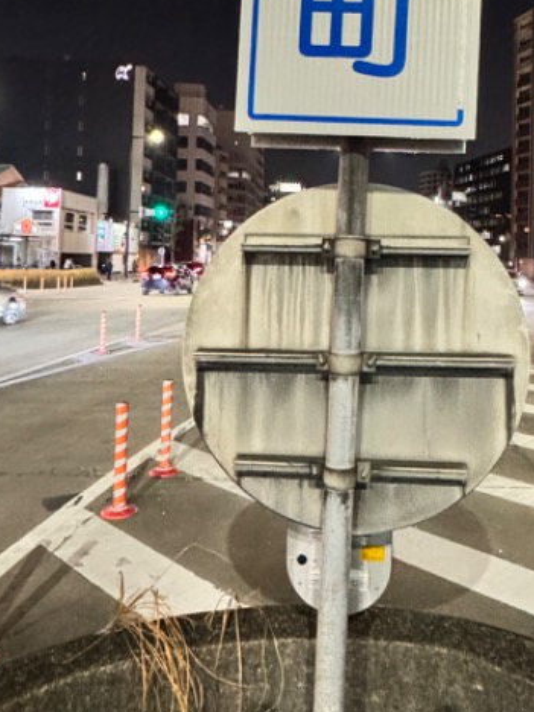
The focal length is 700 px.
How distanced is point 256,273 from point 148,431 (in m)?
8.38

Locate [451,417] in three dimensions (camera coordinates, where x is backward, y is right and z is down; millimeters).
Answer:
(-2182, 583, 181)

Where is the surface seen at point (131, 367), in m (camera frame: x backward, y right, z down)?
(-15.72, -2.79, 0.11)

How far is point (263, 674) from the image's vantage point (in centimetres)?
305

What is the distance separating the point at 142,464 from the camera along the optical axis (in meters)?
8.72

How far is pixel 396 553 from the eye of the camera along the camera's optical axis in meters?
6.01

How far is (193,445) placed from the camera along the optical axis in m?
9.57

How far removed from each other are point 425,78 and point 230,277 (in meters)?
0.87

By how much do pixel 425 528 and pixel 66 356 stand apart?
12514 millimetres

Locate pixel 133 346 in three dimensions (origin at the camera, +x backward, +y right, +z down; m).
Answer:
(-19.36, -3.43, -0.42)

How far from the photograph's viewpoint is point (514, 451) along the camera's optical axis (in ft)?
29.0

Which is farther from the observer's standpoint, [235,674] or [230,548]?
[230,548]

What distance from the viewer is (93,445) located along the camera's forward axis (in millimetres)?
9635

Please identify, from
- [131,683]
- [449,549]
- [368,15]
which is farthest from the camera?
[449,549]

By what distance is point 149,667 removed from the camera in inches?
116

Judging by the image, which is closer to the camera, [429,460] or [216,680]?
[429,460]

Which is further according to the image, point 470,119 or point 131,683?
point 131,683

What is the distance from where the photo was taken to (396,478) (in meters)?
2.20

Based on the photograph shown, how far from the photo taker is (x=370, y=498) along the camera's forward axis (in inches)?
88.6

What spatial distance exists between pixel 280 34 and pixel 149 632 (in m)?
2.38

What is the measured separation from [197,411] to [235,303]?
0.36m

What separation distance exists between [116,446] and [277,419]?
5210 mm

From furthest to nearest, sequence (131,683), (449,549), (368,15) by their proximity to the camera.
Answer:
(449,549), (131,683), (368,15)
